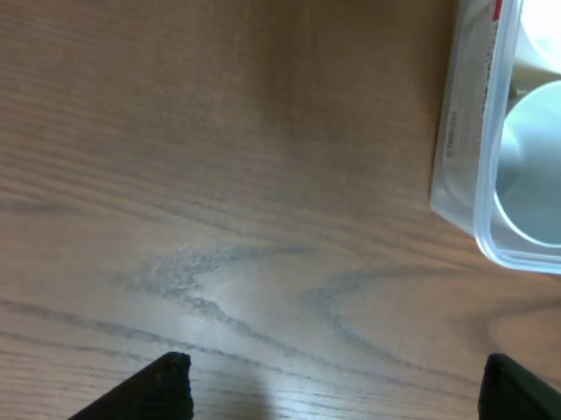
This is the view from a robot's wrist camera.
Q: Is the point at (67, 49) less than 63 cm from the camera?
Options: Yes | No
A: Yes
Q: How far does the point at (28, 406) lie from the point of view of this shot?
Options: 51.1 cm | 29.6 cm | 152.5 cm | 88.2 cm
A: 29.6 cm
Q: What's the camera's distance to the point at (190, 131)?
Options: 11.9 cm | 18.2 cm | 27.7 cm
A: 27.7 cm
